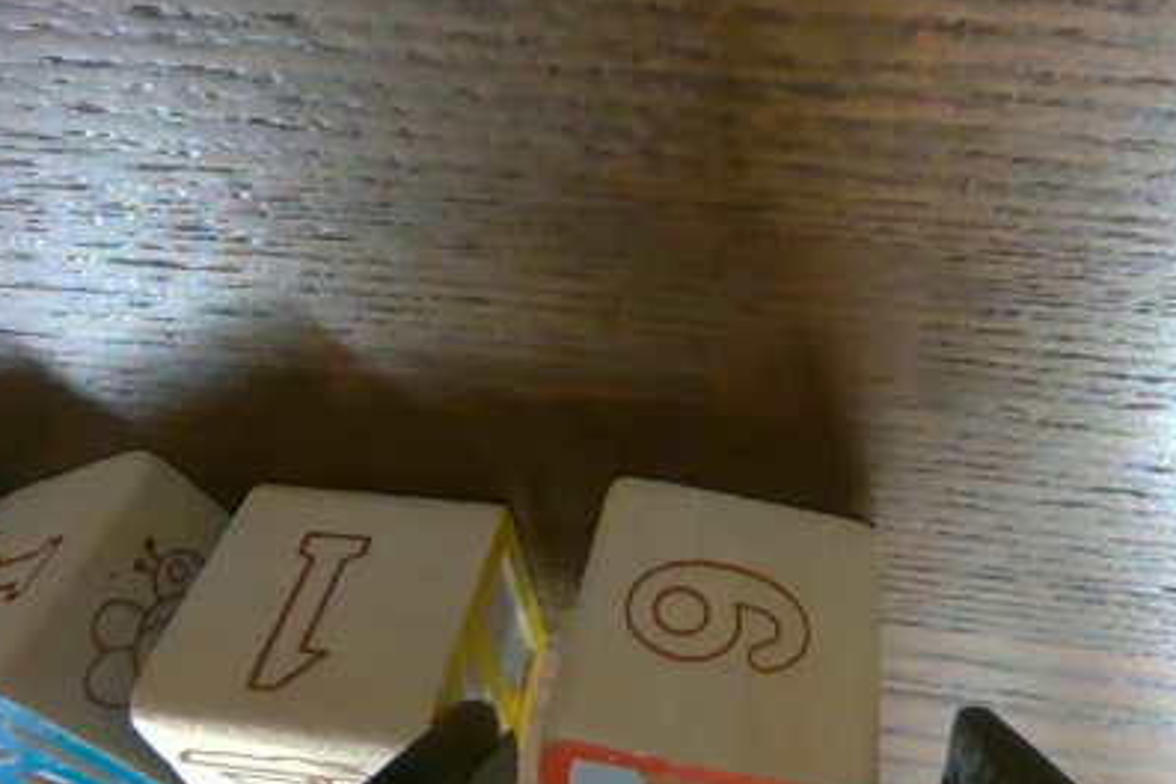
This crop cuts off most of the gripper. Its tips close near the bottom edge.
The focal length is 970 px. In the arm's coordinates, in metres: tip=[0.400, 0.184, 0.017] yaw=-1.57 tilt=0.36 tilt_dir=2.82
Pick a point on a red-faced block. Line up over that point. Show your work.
Red-faced block: at (714, 657)
Going straight down, the gripper lands at: (716, 753)
Error right in the picture ≈ 0.000 m
Error up in the picture ≈ 0.012 m
Picture right, in the arm's axes = (cos(yaw), sin(yaw)) = (cos(-1.57), sin(-1.57)) = (0.001, -1.000)
Picture up, in the arm's axes = (-sin(yaw), cos(yaw)) = (1.000, 0.001)
Move = error right × picture right + error up × picture up = 0.000 × (0.001, -1.000) + 0.012 × (1.000, 0.001) = (0.012, 0.000) m
New position = tip + move = (0.400, 0.184) + (0.012, 0.000) = (0.412, 0.184) m
Length of the move = √(0.012² + 0.000²) = 0.012 m
Lined up to begin with (within 0.02 m)? 0.012 < 0.02, so yes
